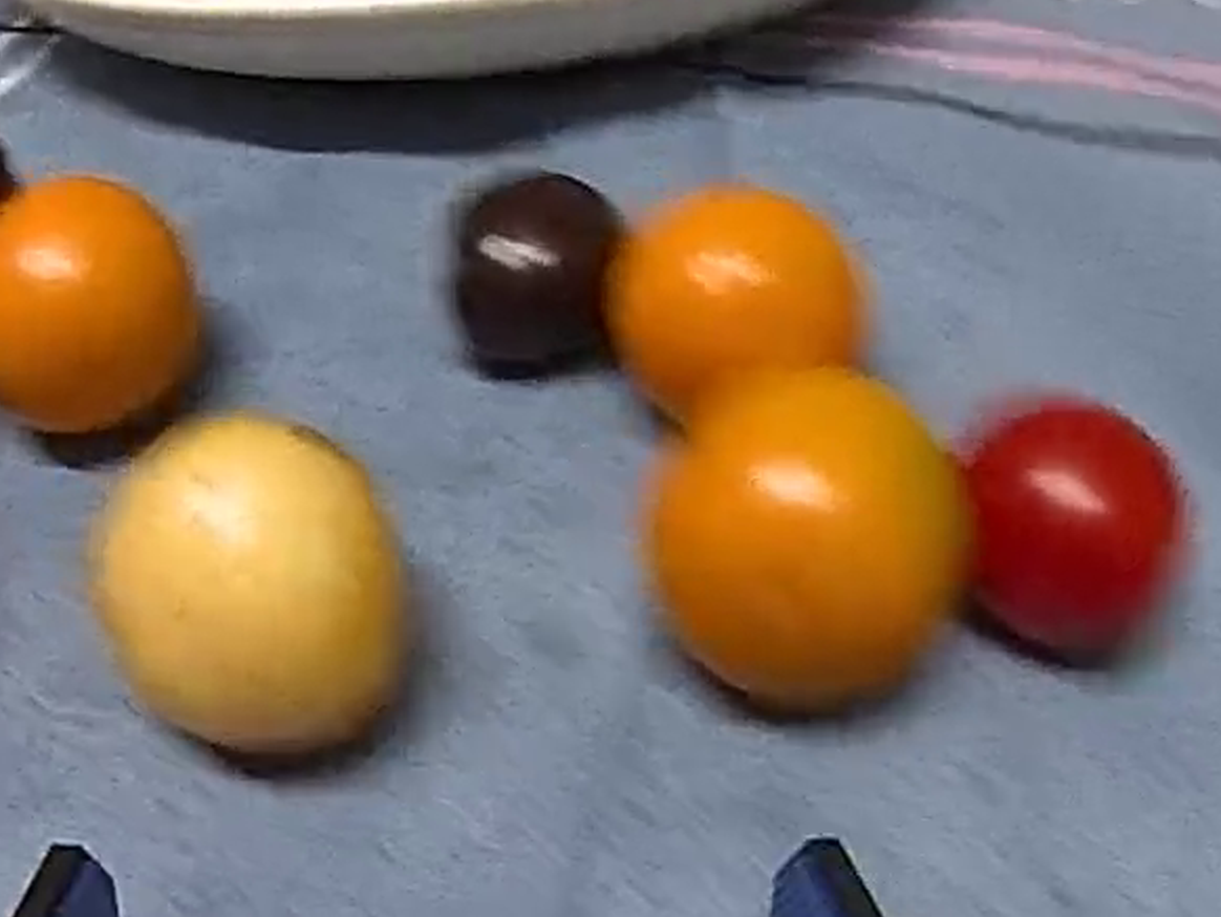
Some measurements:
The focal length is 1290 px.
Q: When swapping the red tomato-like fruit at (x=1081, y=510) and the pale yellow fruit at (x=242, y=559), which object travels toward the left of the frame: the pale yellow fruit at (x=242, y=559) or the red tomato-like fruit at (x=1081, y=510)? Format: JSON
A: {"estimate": "the red tomato-like fruit"}
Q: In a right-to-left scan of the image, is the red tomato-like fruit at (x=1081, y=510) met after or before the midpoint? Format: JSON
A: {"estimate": "before"}
